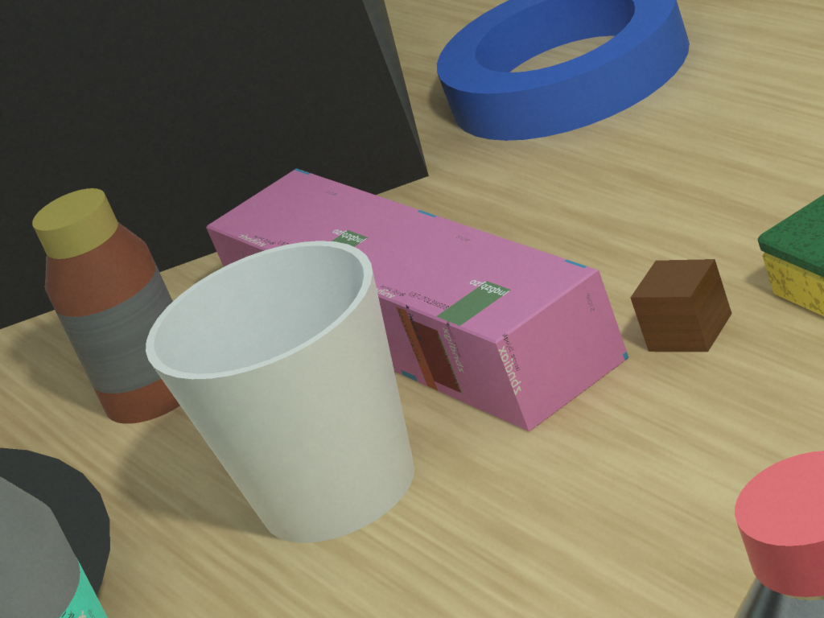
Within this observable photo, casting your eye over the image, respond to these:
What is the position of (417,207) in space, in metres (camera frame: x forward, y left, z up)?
(0.942, -0.002, 0.044)

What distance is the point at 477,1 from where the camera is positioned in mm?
1120

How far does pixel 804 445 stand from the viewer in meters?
0.70

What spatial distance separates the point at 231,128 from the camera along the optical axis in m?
0.94

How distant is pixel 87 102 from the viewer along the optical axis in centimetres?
93.3

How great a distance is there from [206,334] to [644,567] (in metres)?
0.18

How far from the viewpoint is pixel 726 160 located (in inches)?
34.80

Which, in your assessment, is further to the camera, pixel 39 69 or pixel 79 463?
pixel 39 69

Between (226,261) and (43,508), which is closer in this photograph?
(43,508)

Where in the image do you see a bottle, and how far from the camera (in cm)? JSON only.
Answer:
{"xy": [105, 302], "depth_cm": 83.6}

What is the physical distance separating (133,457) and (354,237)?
0.12 meters

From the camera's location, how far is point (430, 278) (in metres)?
0.80

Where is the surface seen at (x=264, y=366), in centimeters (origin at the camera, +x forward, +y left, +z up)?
(70.0, 4.7, -1.8)

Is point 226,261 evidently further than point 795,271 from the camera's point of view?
Yes

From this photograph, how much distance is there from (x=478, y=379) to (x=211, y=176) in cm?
22.9

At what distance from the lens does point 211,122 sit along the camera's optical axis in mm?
943

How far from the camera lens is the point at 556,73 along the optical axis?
952 millimetres

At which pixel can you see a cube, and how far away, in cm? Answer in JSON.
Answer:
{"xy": [681, 305], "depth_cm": 76.1}

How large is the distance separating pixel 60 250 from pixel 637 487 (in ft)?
0.83
